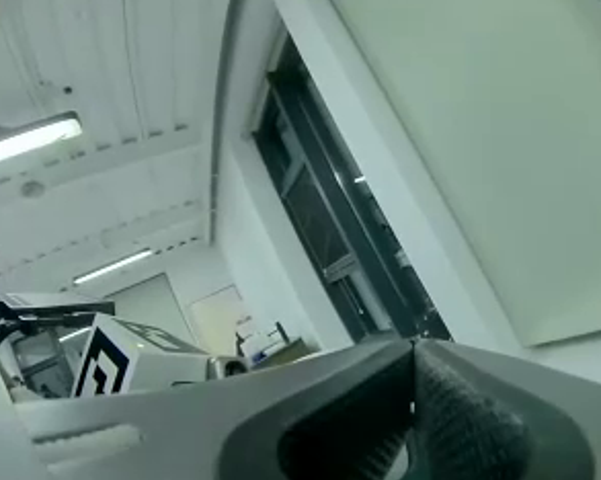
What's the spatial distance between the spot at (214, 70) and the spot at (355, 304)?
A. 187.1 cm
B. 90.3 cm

A.

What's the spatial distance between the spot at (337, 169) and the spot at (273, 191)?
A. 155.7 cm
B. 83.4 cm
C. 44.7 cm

B.

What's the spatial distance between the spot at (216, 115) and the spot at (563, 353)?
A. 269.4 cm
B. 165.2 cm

A.

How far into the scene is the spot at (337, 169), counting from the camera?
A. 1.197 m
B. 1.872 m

B.

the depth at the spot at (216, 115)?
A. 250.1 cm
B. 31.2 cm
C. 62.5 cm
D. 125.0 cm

A.

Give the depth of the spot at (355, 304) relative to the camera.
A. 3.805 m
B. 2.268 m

B.

